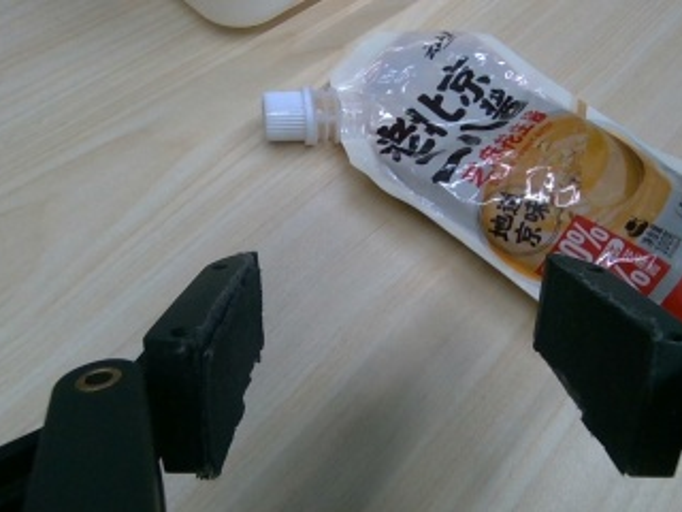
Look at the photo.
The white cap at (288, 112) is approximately 0.018 meters in width.
